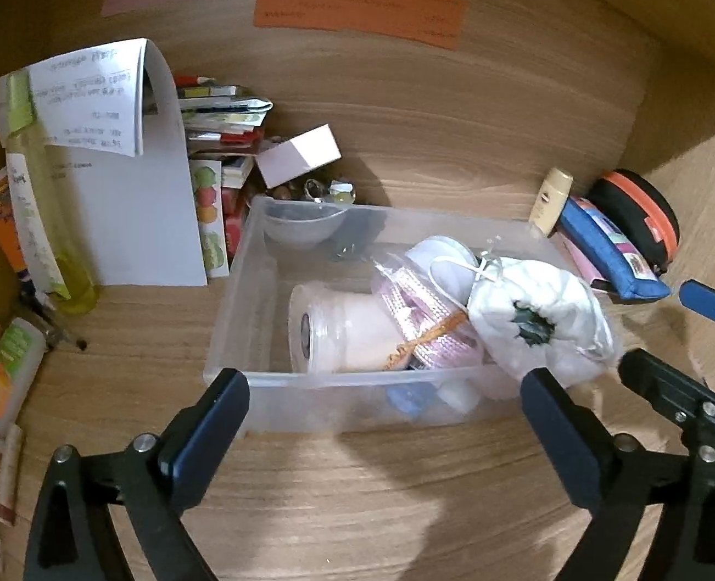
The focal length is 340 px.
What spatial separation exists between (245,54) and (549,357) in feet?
1.107

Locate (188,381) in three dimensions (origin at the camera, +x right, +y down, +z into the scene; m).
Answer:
(-0.117, 0.063, 0.208)

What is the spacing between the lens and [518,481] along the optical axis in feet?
0.583

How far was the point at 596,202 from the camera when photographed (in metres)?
0.357

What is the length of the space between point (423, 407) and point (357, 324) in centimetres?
5.9

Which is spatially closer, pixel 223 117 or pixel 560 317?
pixel 560 317

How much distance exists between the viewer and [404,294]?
166 mm

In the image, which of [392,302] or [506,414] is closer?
[392,302]

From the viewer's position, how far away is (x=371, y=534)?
0.152m

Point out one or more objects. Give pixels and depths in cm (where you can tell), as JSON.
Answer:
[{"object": "wooden desk", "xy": [358, 498], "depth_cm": 16.7}, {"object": "clear plastic bin", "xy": [254, 306]}]

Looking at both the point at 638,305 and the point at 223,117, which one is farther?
the point at 638,305

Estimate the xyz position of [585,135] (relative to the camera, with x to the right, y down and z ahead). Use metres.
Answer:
(0.294, -0.203, 0.334)

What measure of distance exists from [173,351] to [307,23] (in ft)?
0.981

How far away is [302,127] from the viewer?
0.980 ft

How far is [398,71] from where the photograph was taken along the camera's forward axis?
0.900 ft

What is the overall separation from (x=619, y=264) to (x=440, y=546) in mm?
330

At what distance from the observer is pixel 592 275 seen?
33.0cm

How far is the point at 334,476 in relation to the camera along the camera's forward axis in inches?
6.95
